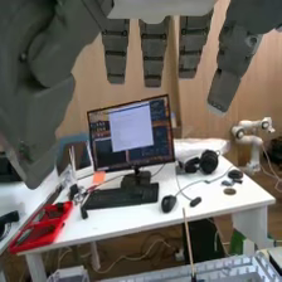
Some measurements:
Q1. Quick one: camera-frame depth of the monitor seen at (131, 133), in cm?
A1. 110.2 centimetres, roughly.

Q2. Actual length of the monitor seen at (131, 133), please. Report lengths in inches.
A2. close to 20.6 inches

